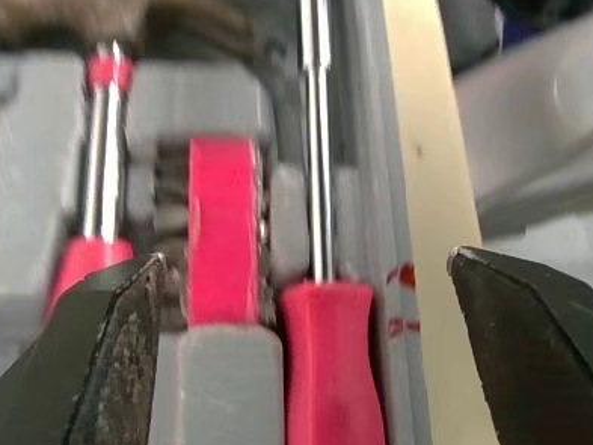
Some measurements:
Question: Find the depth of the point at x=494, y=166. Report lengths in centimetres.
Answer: 32.1cm

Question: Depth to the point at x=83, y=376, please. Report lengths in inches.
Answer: 2.5in

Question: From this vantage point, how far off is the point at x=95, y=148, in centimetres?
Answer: 14.2cm

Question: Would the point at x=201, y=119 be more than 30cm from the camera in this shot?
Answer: no

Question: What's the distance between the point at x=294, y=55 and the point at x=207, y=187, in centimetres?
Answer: 5.1cm

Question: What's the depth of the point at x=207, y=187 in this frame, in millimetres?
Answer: 140mm

